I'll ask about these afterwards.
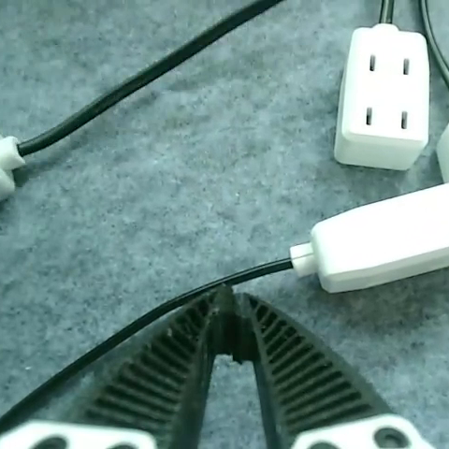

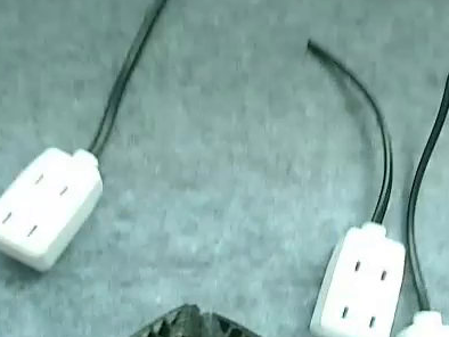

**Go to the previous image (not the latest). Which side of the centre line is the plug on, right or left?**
right

